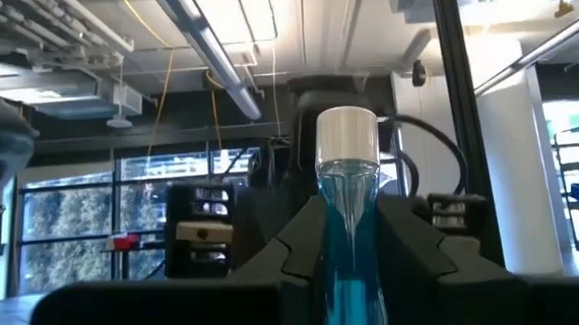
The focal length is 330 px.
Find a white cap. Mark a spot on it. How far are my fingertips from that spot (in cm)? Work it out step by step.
Where the fingertips would meet: at (351, 202), depth ≈ 11.0 cm
White cap: at (347, 147), depth ≈ 9.8 cm
Forward = object depth − fingertip depth = 9.8 − 11.0 = -1.2 cm
Right of the fingertips ≈ -0.2 cm
Down from the fingertips ≈ -1.8 cm
Distance = √(forward² + right² + down²) = √((-1.2)² + (-0.2)² + (-1.8)²) = 2.2 cm
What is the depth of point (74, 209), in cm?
438.6
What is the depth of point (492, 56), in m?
3.716
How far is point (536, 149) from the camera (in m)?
3.676
